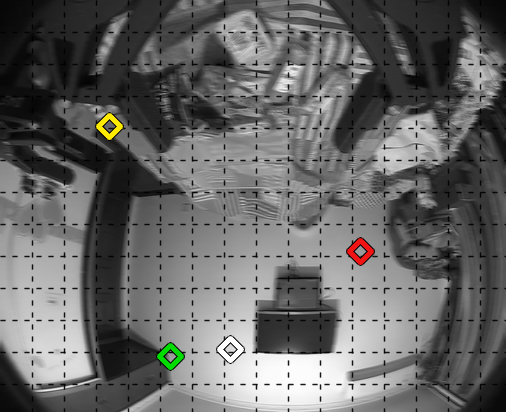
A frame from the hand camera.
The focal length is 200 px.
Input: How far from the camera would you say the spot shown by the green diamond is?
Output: 5.3 ft
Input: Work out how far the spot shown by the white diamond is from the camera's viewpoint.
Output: 5.0 ft
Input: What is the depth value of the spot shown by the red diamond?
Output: 5.1 ft
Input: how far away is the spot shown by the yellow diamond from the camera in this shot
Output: 1.1 ft
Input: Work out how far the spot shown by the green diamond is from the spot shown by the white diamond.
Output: 2.6 ft
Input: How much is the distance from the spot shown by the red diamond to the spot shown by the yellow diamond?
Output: 6.3 ft
